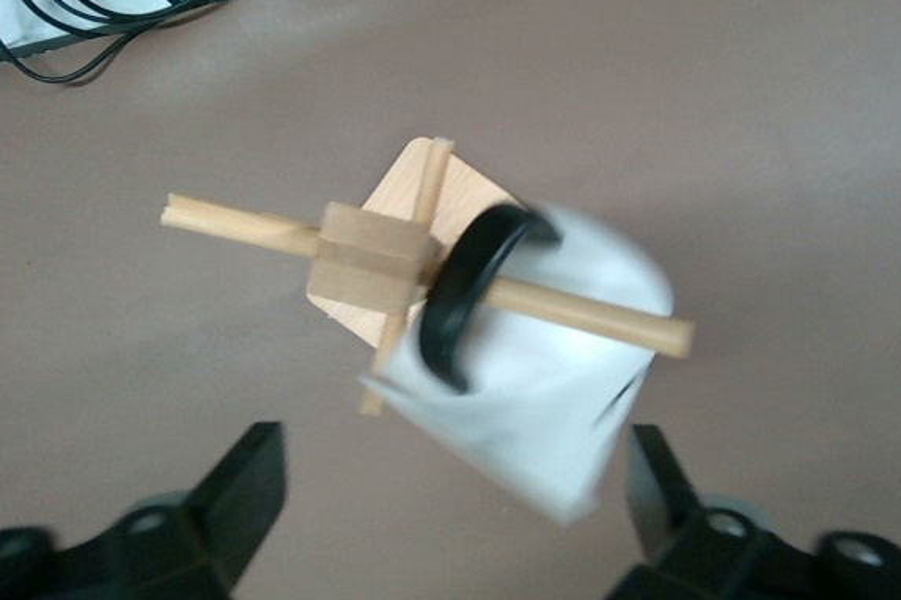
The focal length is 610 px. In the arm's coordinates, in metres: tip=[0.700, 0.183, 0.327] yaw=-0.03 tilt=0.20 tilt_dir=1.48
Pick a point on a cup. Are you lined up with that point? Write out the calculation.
Cup: at (540, 396)
Spot straight below the gripper: (465, 420)
Error right in the picture ≈ 0.026 m
Error up in the picture ≈ 0.010 m
Picture right, in the arm's axes = (cos(yaw), sin(yaw)) = (cos(-0.03), sin(-0.03)) = (1.000, -0.030)
Picture up, in the arm's axes = (-sin(yaw), cos(yaw)) = (0.030, 1.000)
Move = error right * picture right + error up * picture up = 0.026 * (1.000, -0.030) + 0.010 * (0.030, 1.000) = (0.026, 0.009) m
Target = tip + move = (0.700, 0.183) + (0.026, 0.009) = (0.726, 0.192) m
Distance to move = sqrt(0.026^2 + 0.009^2) = 0.028 m
Lined up (within 0.02 m)? 0.028 >= 0.02, so no
